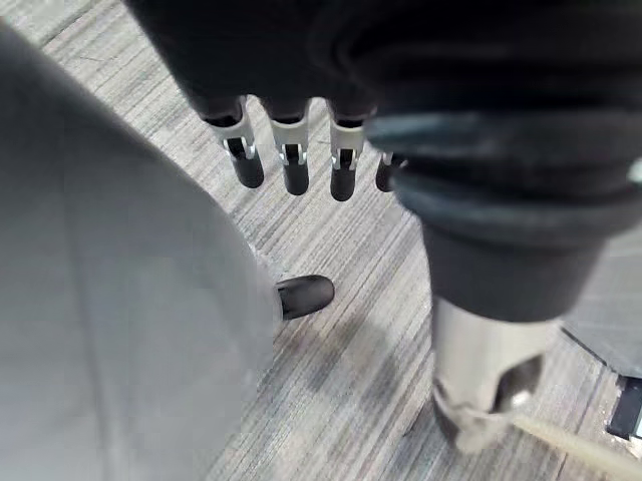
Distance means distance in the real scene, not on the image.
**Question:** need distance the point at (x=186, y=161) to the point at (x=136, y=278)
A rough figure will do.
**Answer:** 481 millimetres

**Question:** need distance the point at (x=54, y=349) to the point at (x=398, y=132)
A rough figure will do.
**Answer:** 134 millimetres

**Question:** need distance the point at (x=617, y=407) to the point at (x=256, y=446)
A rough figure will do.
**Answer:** 688 millimetres

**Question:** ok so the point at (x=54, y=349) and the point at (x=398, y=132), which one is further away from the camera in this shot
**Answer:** the point at (x=54, y=349)

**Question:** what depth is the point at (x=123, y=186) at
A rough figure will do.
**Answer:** 125 millimetres

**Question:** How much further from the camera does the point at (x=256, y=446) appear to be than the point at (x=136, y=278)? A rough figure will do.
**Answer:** 345 millimetres

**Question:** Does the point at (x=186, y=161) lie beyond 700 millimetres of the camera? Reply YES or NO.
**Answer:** NO

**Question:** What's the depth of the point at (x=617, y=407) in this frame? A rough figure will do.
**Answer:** 587 millimetres

